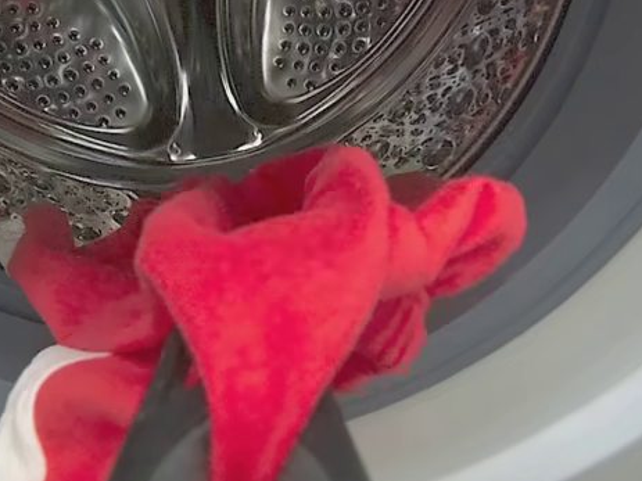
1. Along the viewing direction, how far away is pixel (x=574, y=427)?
30.6 centimetres
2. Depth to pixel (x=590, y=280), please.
26.5 centimetres
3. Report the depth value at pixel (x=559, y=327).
27.4 centimetres
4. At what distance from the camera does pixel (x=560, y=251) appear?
25.4 centimetres
